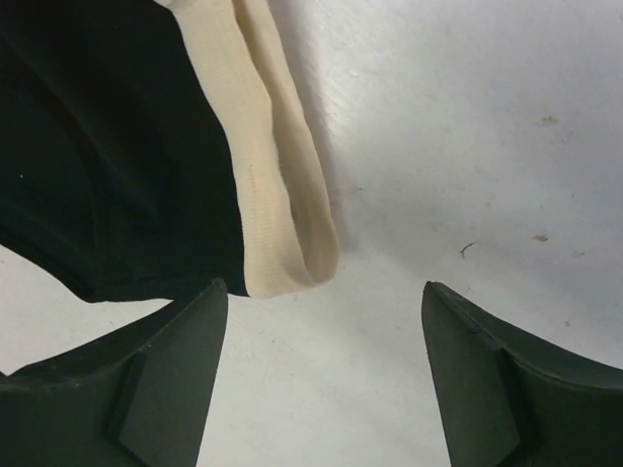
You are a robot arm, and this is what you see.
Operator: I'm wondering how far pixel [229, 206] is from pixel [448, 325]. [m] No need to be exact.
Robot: Approximately 0.12 metres
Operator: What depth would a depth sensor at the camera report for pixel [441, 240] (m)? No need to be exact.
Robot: Approximately 0.18 metres
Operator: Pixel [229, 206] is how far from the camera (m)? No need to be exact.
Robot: Approximately 0.20 metres
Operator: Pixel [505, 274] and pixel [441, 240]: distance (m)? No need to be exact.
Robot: Approximately 0.03 metres
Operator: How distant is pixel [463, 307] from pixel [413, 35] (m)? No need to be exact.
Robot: Approximately 0.10 metres
